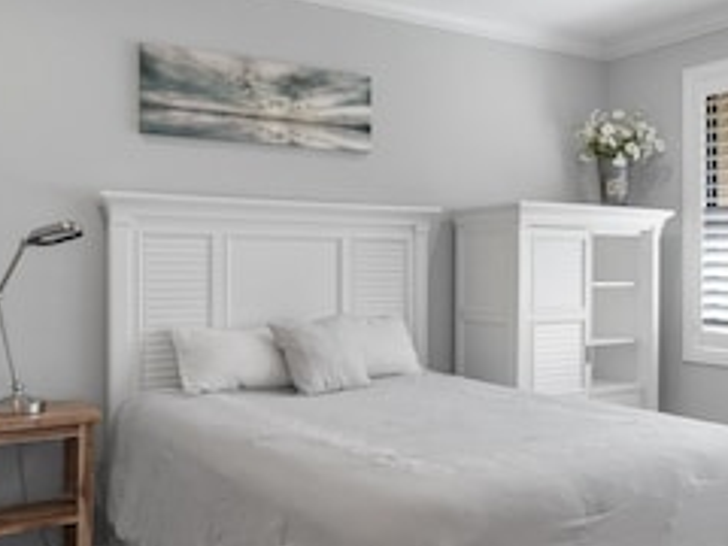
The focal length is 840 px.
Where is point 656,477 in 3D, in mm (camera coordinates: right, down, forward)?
(709, 490, 2027)

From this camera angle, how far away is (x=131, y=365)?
3414 mm

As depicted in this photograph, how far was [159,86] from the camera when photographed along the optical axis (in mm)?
3538

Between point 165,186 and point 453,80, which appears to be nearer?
point 165,186

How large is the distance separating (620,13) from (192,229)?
8.19 ft

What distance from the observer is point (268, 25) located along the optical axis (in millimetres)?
3824

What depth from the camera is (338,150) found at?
13.1 feet

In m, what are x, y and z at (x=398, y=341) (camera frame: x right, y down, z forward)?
(0.16, 0.30, 3.75)

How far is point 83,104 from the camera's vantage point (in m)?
3.41

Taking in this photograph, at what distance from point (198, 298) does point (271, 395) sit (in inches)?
23.2

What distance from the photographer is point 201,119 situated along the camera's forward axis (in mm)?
3637

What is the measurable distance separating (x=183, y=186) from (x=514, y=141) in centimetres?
191

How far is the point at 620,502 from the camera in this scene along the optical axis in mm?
1940

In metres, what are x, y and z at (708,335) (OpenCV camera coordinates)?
(1.79, 0.32, 4.33)

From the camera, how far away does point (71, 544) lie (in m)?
3.23

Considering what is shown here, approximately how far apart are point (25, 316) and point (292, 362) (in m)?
1.04

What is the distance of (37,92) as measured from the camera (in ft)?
10.9

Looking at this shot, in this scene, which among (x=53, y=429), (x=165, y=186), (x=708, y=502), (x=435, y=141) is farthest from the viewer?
(x=435, y=141)

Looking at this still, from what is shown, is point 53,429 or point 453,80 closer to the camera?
point 53,429

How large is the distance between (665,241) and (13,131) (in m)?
3.30

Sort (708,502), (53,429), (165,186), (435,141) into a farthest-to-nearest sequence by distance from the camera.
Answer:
1. (435,141)
2. (165,186)
3. (53,429)
4. (708,502)

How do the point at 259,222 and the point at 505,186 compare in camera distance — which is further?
the point at 505,186

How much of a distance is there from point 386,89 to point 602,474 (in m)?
2.64
